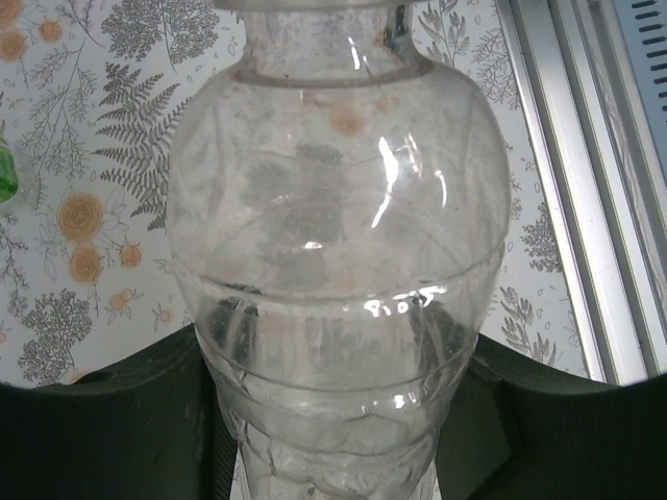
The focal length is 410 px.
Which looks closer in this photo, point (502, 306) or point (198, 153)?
point (502, 306)

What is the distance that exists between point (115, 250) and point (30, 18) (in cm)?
23.2

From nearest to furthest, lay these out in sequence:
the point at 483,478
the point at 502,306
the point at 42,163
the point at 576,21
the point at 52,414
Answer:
1. the point at 52,414
2. the point at 483,478
3. the point at 502,306
4. the point at 576,21
5. the point at 42,163

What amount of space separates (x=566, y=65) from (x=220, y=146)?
284mm

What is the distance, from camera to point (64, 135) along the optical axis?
349 mm

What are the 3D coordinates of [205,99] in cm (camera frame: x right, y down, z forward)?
(-10.1, -12.4, 33.3)

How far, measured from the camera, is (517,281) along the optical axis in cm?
30.6

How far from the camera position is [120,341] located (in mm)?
323

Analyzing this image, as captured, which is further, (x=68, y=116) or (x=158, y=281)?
(x=68, y=116)

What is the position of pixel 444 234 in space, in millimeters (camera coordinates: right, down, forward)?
(87, -12, 308)

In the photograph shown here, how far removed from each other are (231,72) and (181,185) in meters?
0.105

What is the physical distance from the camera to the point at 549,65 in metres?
0.324

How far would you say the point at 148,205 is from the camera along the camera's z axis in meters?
0.335

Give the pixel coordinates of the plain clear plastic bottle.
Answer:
[334,208]

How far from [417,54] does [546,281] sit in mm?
207

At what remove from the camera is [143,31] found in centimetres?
35.5

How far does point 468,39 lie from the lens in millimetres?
331

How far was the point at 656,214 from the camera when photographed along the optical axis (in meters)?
0.304
